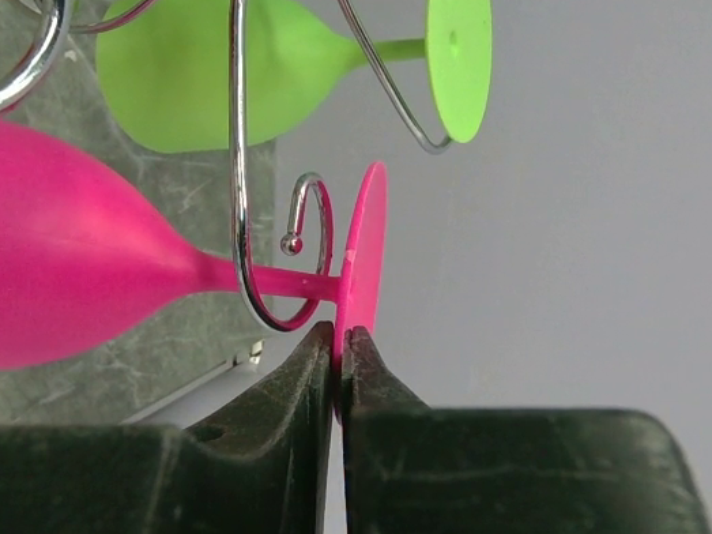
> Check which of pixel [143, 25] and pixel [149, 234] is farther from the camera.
pixel [143, 25]
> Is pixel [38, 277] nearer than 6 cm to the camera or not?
Nope.
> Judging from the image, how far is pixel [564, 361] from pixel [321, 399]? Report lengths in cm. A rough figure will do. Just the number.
48
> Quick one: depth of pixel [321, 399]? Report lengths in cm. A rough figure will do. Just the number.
10
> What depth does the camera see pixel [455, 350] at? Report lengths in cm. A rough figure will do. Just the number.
58
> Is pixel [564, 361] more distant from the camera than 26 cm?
Yep.
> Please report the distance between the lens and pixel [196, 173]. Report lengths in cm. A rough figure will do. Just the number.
55
